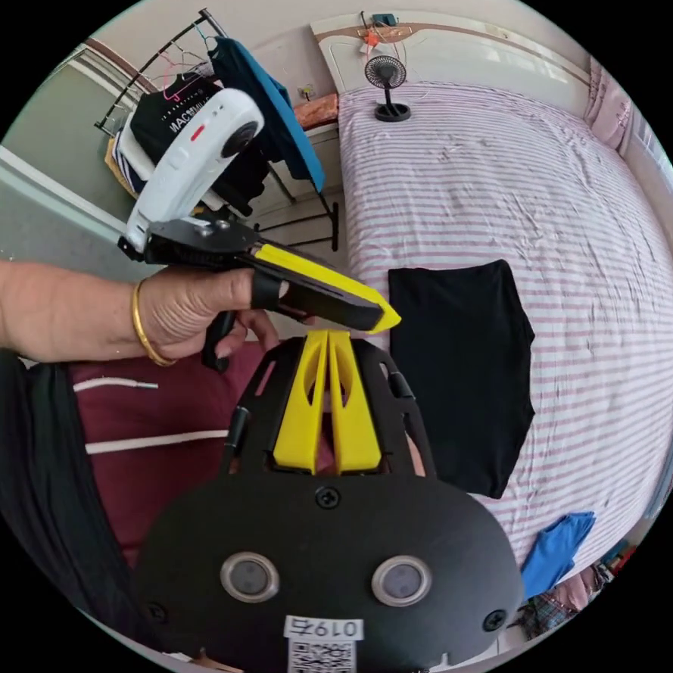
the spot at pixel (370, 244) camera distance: 55.6 cm
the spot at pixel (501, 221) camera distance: 45.6 cm
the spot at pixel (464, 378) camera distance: 40.1 cm
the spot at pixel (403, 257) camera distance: 52.1 cm
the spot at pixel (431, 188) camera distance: 54.1 cm
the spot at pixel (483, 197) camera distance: 48.0 cm
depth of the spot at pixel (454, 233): 49.3 cm
